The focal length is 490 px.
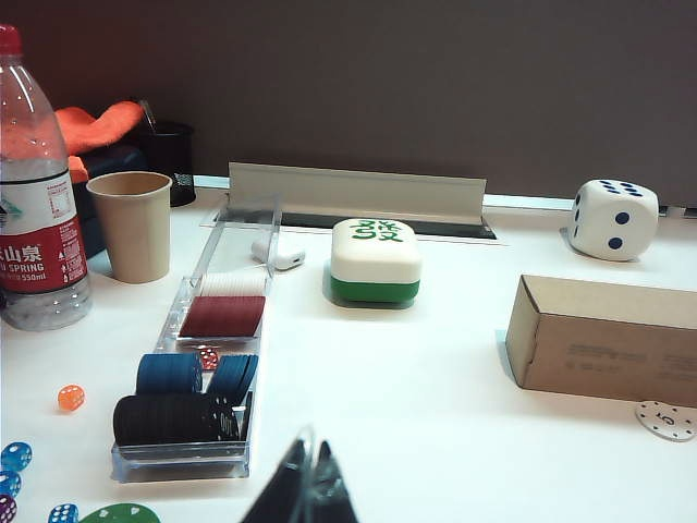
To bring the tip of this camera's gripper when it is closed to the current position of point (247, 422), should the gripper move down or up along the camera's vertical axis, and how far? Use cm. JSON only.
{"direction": "down", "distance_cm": 5.5}

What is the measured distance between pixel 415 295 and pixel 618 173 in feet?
1.461

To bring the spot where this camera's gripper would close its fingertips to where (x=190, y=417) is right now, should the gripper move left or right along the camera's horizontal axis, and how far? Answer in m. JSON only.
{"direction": "left", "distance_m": 0.086}

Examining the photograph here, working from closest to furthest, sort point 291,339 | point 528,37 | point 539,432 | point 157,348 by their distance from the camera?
point 539,432 < point 157,348 < point 291,339 < point 528,37

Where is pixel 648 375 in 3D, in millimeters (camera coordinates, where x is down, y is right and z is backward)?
(83, 214, -365)

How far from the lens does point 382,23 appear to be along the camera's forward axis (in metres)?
0.647

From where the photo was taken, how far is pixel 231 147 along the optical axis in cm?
72.3

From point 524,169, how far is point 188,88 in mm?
495

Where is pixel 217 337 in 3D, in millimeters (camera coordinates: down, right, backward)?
(57, -108, -381)

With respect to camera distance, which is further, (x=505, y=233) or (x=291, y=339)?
(x=505, y=233)

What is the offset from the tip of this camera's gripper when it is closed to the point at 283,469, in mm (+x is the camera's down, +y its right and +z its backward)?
(84, -35, -199)

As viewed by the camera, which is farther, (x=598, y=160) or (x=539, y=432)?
(x=598, y=160)

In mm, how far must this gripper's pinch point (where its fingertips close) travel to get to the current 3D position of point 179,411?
215

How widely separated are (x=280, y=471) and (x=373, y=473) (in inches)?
2.18

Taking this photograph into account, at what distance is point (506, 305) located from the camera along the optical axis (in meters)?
0.494

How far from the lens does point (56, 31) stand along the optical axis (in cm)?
64.9

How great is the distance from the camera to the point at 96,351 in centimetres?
38.7

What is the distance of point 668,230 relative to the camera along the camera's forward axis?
0.722m

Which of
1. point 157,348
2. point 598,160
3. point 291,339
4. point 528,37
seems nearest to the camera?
point 157,348

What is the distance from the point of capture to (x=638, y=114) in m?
0.702

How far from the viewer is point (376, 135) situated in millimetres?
716

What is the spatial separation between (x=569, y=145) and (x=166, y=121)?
0.580 metres

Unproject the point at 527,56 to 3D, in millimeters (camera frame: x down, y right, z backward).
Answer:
(-277, 228, -666)

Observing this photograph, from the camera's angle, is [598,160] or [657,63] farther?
[598,160]

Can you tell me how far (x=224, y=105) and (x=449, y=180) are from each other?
0.334 meters

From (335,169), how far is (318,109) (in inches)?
3.53

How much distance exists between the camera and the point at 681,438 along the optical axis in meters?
0.341
